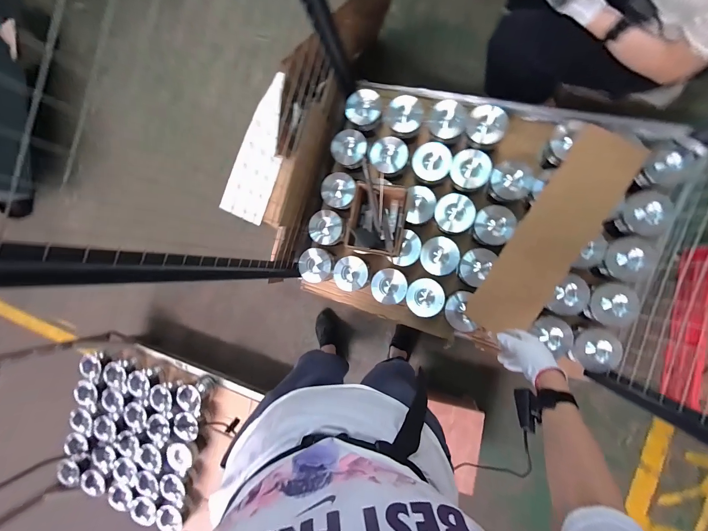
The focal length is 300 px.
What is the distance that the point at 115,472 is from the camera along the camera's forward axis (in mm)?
1249

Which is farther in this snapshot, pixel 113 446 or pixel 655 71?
pixel 113 446

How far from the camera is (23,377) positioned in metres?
1.270

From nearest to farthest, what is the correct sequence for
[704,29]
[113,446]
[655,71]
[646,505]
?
[704,29] → [655,71] → [646,505] → [113,446]

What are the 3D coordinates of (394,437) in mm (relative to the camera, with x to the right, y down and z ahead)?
(55, 233, 407)

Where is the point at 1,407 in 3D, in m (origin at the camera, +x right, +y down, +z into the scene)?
(-1.439, 0.578, 1.234)

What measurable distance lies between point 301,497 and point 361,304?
0.803 meters

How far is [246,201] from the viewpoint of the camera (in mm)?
1413

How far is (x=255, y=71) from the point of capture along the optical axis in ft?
4.749

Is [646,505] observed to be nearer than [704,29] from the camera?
No

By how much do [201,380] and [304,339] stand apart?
0.455 m

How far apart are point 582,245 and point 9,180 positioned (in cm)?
108.2

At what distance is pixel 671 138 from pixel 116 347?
2113 mm

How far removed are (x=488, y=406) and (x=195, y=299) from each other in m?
1.343

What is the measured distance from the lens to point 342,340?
1.345 metres

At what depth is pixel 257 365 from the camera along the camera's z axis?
1438mm

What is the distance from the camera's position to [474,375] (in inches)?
44.79

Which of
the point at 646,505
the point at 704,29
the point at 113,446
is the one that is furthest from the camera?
the point at 113,446

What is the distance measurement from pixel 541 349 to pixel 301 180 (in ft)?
2.529

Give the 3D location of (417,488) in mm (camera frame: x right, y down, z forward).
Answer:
(55, 196, 265)

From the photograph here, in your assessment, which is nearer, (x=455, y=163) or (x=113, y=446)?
(x=455, y=163)

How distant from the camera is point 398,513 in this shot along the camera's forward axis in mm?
239

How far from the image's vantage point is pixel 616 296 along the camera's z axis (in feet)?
2.624
